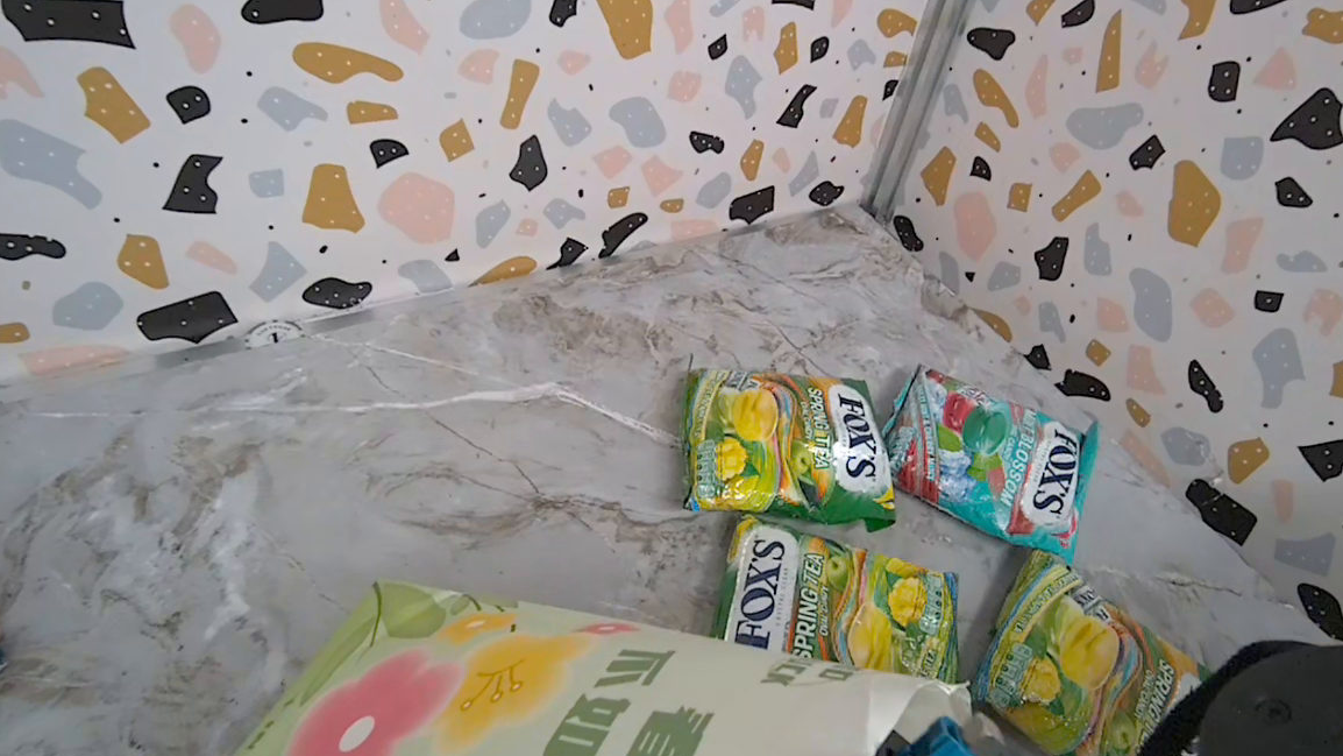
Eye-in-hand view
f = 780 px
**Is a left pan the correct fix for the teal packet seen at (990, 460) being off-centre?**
no

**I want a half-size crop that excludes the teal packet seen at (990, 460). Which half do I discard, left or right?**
right

